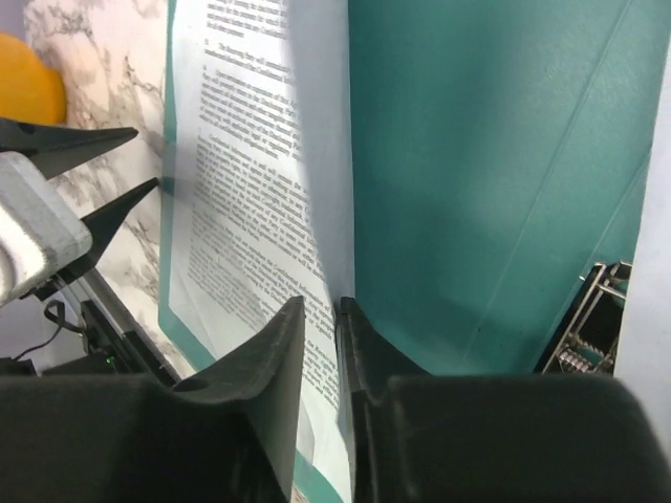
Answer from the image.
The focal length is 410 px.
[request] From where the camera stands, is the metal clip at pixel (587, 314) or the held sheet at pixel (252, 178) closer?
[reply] the metal clip
